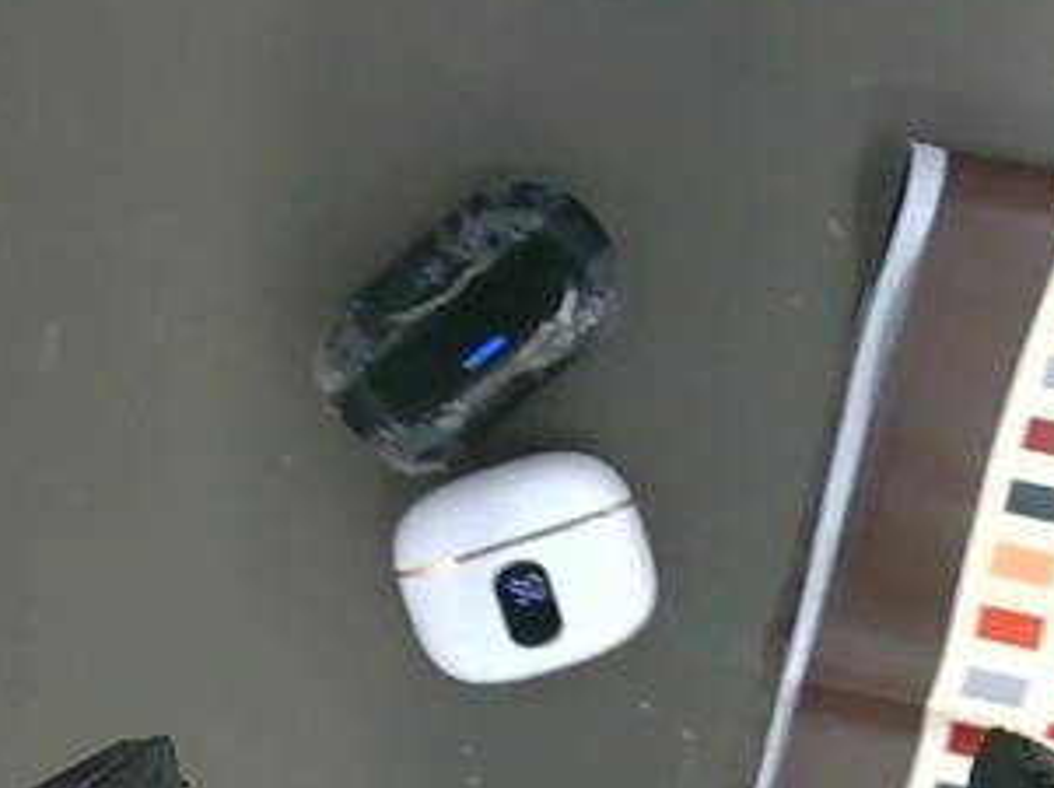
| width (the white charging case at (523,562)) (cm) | 5 |
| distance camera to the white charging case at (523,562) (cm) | 29 |
